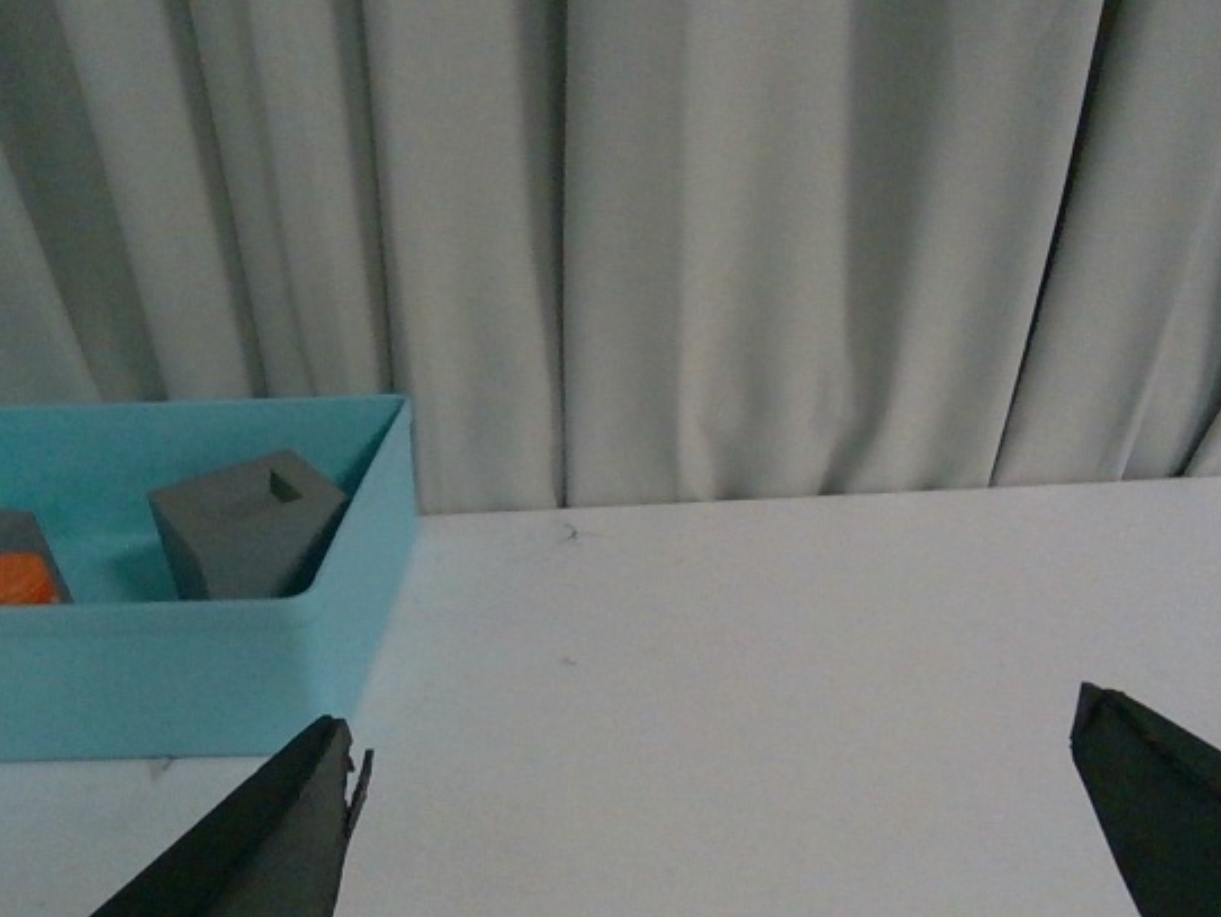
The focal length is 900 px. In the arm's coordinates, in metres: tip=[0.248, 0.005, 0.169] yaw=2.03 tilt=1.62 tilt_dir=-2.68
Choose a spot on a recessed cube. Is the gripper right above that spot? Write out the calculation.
Recessed cube: pixel (246, 528)
Where the gripper would land: below the picture
Gap right in the picture ≈ -0.211 m
Gap up in the picture ≈ 0.353 m
Picture right, in the arm's axes = (cos(yaw), sin(yaw)) = (cos(2.03), sin(2.03)) = (-0.443, 0.896)
Picture up, in the arm's axes = (-sin(yaw), cos(yaw)) = (-0.896, -0.443)
Move = gap right × picture right + gap up × picture up = -0.211 × (-0.443, 0.896) + 0.353 × (-0.896, -0.443) = (-0.223, -0.345) m
Goal = tip + move = (0.248, 0.005) + (-0.223, -0.345) = (0.025, -0.340) m
Distance to move = √((-0.223)² + (-0.345)²) = 0.411 m
Lined up (within 0.02 m)? 0.411 ≥ 0.02, so no
